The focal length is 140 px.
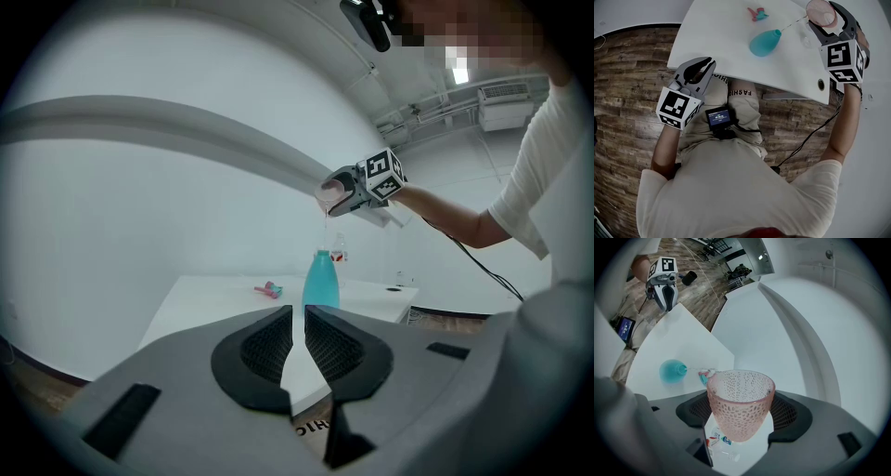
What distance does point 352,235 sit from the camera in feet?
4.16

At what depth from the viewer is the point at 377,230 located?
1617mm

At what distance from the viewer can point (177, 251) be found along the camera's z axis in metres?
0.49

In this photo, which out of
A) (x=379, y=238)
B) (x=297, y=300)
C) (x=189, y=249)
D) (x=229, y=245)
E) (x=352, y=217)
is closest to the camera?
(x=297, y=300)

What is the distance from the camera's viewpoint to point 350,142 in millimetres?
1119

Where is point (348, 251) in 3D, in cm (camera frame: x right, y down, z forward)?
(44.5, 11.4, 121.3)

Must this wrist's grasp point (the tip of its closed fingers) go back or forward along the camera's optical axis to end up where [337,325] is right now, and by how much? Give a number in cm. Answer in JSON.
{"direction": "back", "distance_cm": 3.6}

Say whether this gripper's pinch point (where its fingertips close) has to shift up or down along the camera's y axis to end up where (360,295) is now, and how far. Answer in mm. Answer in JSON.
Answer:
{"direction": "down", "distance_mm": 143}

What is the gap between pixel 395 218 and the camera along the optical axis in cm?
172.8

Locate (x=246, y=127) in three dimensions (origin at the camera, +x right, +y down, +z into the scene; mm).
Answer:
(-259, -548, 559)

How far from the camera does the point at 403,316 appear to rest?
0.915 ft

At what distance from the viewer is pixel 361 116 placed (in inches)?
55.38

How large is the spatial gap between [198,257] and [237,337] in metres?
0.64

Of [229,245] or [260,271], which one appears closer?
[229,245]

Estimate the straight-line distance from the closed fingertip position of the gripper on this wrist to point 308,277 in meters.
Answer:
0.15

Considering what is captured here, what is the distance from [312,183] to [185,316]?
1026 mm

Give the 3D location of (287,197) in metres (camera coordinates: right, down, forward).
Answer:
(-0.074, -0.253, 0.856)

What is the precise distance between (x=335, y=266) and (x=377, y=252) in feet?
4.44

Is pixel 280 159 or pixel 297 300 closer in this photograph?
pixel 297 300

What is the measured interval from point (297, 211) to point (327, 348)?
856mm

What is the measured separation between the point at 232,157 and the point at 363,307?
0.88m

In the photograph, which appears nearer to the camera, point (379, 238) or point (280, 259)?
point (280, 259)

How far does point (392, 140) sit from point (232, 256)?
2.96 metres

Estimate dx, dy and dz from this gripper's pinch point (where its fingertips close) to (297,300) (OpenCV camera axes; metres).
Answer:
(-0.012, 0.121, 0.257)

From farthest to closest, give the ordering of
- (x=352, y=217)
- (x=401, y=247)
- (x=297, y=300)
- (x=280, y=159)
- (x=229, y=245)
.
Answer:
(x=401, y=247), (x=352, y=217), (x=280, y=159), (x=229, y=245), (x=297, y=300)

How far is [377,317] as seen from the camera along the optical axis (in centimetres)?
25.3

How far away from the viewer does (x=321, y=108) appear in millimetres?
918
